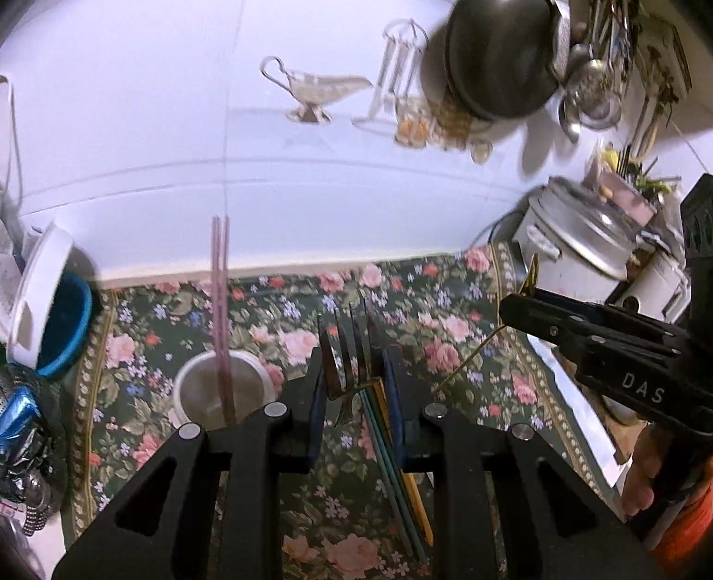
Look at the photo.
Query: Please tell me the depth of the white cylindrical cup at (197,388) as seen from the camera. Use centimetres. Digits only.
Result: 22.6
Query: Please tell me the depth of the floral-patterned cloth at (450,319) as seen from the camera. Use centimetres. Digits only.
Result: 47.7
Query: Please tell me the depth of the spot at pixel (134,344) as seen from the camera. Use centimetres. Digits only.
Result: 30.1
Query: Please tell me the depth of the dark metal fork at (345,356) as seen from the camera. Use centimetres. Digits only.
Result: 11.3
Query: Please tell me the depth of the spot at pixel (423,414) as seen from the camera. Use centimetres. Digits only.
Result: 7.4
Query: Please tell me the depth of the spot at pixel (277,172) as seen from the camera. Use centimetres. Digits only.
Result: 33.2
